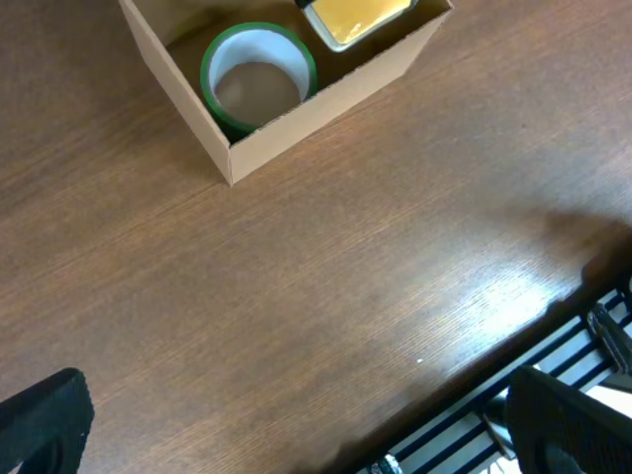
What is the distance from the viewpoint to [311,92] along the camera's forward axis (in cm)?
34.4

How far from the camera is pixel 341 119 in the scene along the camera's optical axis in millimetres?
386

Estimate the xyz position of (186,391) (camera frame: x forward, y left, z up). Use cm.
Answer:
(33.9, 10.4, -12.4)

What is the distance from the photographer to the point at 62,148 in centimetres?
34.4

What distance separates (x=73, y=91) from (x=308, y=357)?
0.298 meters

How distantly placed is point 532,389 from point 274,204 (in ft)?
0.975

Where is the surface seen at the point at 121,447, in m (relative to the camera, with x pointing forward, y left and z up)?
(0.326, 0.151, -0.164)

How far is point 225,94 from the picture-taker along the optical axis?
1.219 feet

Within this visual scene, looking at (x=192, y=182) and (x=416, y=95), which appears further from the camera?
(x=416, y=95)

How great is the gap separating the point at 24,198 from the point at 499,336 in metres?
0.421

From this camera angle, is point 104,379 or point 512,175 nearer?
point 104,379

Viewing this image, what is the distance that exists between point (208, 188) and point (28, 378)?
0.203 m

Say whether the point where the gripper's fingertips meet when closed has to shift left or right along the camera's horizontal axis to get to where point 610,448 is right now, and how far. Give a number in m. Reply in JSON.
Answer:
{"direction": "right", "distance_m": 0.049}

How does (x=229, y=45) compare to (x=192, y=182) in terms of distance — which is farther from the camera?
(x=192, y=182)

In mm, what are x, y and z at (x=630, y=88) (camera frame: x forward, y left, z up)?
(440, -320, 151)

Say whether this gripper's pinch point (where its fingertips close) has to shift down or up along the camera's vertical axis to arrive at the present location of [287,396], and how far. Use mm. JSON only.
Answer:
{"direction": "down", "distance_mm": 98}

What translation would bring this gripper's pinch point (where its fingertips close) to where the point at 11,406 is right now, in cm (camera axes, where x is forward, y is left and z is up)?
(-2.3, 4.9, 0.5)

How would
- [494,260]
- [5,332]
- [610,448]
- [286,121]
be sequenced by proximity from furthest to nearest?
[494,260] > [5,332] > [286,121] > [610,448]

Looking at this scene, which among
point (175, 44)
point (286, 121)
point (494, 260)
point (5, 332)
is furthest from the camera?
point (494, 260)

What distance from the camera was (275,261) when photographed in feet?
1.189

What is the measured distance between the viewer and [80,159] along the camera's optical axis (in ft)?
1.132

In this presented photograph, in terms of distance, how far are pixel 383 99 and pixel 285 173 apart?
0.116 meters

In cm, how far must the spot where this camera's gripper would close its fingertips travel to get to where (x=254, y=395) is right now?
27.4

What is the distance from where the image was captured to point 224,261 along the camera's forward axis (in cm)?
35.5

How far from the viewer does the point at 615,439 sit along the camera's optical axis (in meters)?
0.065

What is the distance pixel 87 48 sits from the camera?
0.356 metres

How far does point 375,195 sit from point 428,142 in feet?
0.238
